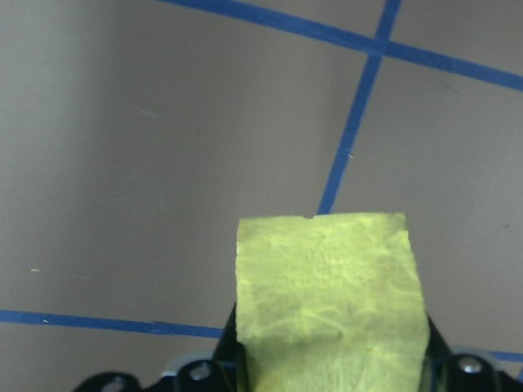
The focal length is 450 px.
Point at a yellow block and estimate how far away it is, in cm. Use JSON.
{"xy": [333, 321], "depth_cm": 13.1}
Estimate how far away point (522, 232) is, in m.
0.360
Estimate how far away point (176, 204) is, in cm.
30.4
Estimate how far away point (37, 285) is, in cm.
31.0
